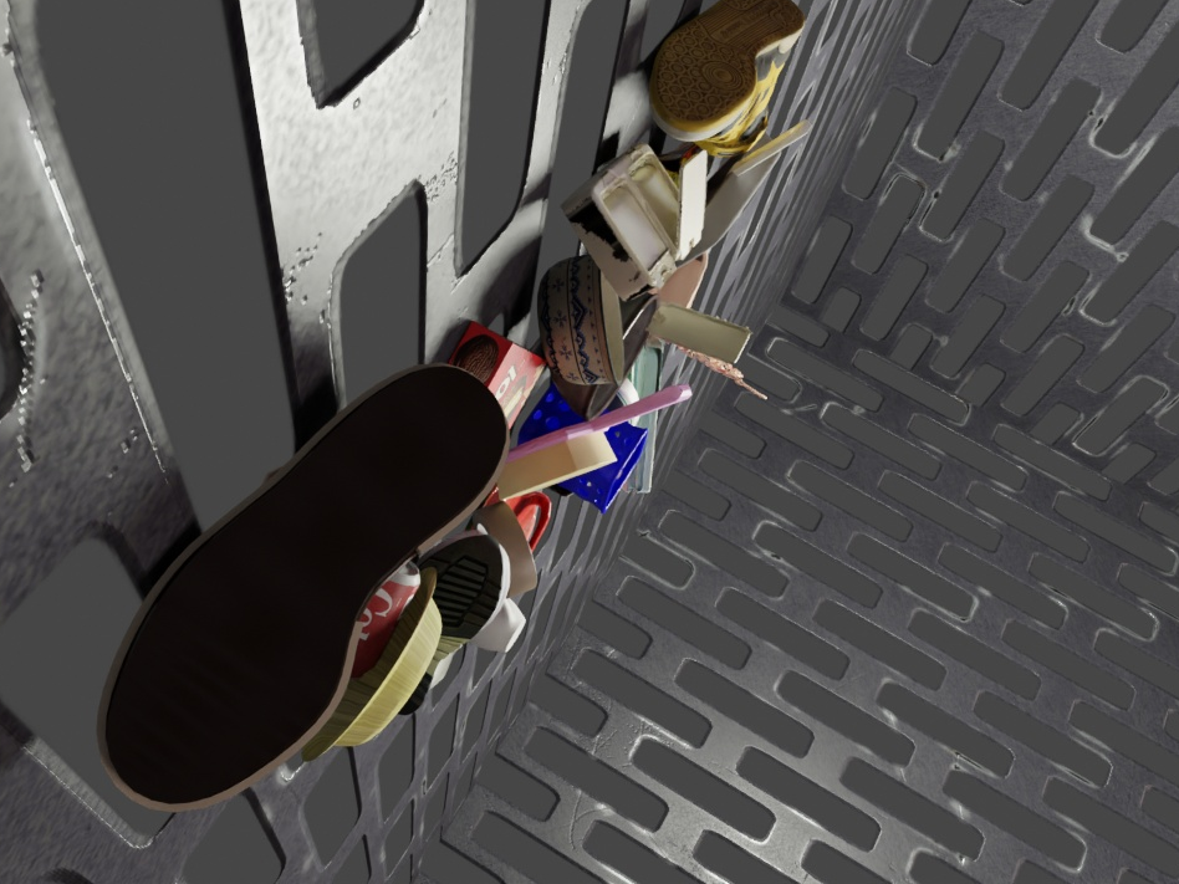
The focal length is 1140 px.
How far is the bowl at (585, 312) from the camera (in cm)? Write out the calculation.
Opposite edges: (574, 256), (585, 386)
Real size across the line of sight ≈ 10.9 cm
Size in the image = sqrt((585 - 574)^2 + (386 - 256)^2) = 130 px
Depth = focal length * real size / size in the image = 1140 * 10.9 / 130 = 95.6 cm
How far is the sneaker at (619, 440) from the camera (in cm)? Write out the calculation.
Opposite edges: (551, 385), (607, 510)
Real size across the line of sight ≈ 16.0 cm
Size in the image = sqrt((607 - 551)^2 + (510 - 385)^2) = 137 px
Depth = focal length * real size / size in the image = 1140 * 16.0 / 137 = 133.1 cm
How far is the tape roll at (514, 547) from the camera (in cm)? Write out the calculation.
Opposite edges: (488, 504), (529, 591)
Real size across the line of sight ≈ 9.6 cm
Size in the image = sqrt((529 - 488)^2 + (591 - 504)^2) = 96 px
Depth = focal length * real size / size in the image = 1140 * 9.6 / 96 = 114.0 cm
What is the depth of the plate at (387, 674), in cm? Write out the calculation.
Opposite edges: (435, 571), (305, 761)
Real size across the line of sight ≈ 19.0 cm
Size in the image = sqrt((435 - 305)^2 + (761 - 571)^2) = 230 px
Depth = focal length * real size / size in the image = 1140 * 19.0 / 230 = 94.2 cm
